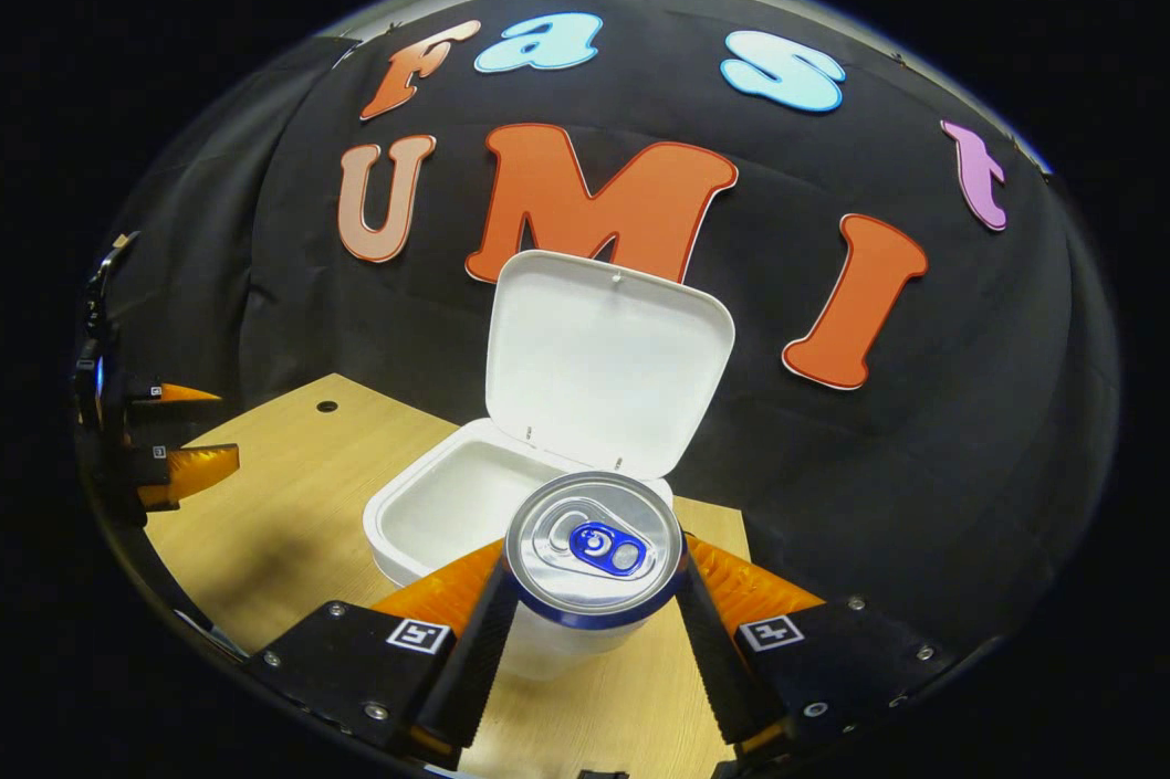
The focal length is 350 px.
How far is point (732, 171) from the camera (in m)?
0.30
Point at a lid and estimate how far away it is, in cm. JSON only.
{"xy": [610, 338], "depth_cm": 25.1}
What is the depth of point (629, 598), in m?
0.10
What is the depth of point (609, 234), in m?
0.38
